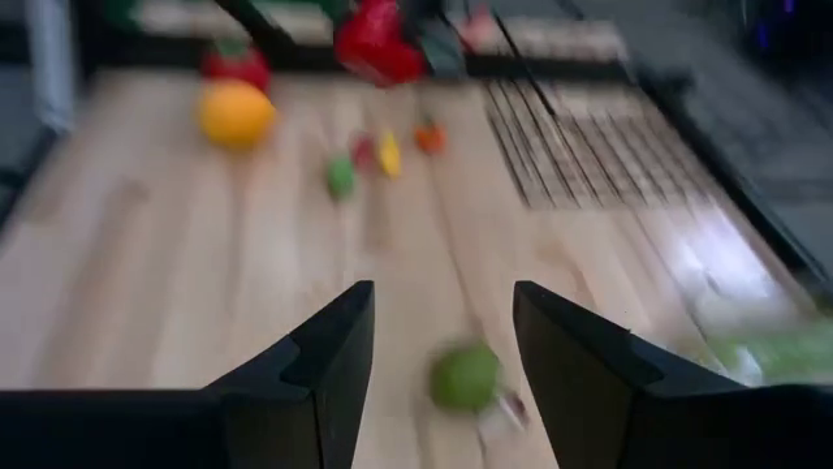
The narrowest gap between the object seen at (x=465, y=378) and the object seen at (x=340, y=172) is 19.1 cm.
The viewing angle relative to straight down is 40°.
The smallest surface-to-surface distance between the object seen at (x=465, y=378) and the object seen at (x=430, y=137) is 24.4 cm.
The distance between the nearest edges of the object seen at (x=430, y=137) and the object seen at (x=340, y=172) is 9.1 cm.
